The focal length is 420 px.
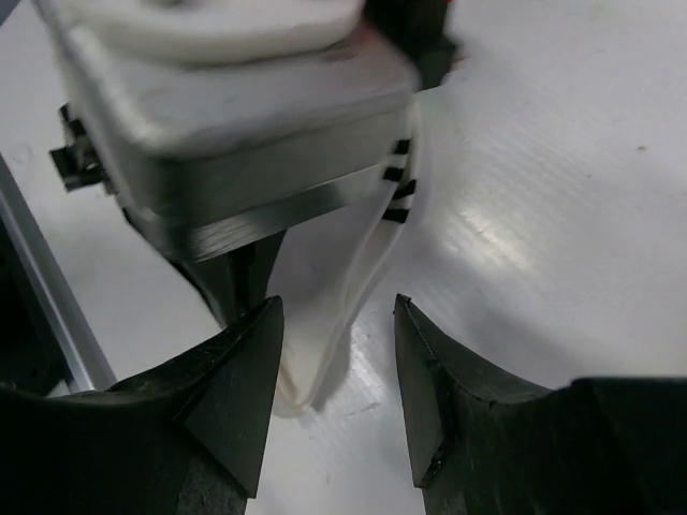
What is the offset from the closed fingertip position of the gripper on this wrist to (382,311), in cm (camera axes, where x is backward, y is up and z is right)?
(-5.7, -0.9, 2.0)

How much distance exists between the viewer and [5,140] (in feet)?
1.200

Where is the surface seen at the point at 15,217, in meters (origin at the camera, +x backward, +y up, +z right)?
(-0.331, 0.030, -0.268)

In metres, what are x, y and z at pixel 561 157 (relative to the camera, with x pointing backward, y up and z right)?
(-0.191, 0.045, 0.096)

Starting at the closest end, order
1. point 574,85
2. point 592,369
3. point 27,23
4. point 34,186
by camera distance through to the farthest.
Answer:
1. point 592,369
2. point 574,85
3. point 34,186
4. point 27,23

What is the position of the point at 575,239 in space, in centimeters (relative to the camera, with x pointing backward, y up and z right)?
(-18.1, 0.7, 9.7)

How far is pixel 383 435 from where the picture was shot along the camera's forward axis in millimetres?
193

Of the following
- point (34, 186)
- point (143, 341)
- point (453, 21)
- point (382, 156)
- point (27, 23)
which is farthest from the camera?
point (27, 23)

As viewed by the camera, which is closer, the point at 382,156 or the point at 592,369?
the point at 382,156

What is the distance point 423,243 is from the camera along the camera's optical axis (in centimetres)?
20.6

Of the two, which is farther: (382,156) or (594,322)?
(594,322)

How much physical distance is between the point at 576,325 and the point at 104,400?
172 millimetres

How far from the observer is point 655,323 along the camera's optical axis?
16.4 centimetres

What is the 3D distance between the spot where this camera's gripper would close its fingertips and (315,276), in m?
0.077

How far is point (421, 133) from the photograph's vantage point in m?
0.219

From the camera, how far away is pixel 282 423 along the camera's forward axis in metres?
0.213

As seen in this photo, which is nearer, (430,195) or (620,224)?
(620,224)

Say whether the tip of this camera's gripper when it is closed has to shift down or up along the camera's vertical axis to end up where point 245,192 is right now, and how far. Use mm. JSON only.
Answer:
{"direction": "up", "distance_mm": 27}

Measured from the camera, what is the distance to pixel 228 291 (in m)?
0.166

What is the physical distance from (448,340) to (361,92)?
6.6 centimetres

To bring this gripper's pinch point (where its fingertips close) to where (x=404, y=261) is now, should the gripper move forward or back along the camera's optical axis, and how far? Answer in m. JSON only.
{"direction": "forward", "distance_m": 0.059}

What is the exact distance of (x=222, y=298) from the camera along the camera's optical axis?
16.8cm

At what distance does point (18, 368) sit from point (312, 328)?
0.217m

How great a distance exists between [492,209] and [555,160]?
0.117ft

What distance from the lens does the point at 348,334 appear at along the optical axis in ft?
0.691

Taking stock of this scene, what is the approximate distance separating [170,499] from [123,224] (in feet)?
0.860

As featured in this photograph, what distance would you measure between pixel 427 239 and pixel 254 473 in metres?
0.132
